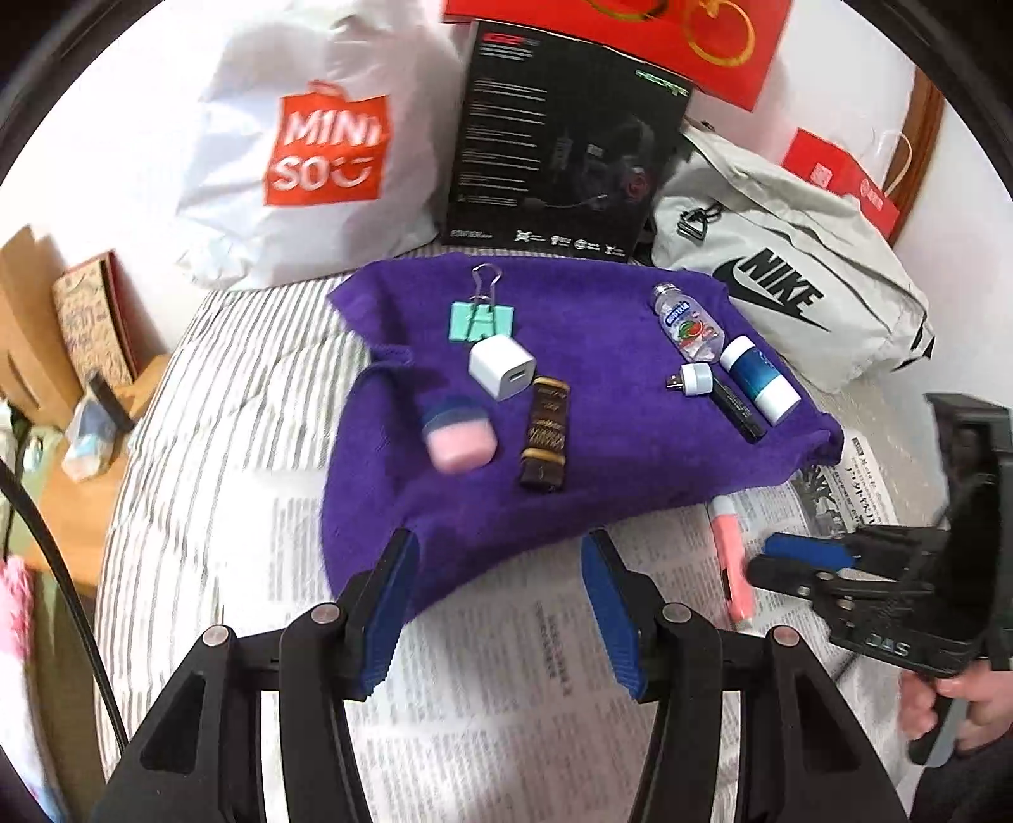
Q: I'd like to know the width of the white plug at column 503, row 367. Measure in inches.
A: 1.6 inches.
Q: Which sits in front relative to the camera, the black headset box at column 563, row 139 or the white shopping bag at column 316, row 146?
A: The white shopping bag.
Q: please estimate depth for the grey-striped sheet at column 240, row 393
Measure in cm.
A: 21.3 centimeters.
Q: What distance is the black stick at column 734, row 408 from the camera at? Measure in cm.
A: 25.6 centimeters.
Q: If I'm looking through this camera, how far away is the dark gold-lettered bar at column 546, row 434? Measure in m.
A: 0.211 meters.
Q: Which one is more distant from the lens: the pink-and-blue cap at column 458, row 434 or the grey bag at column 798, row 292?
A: The grey bag.
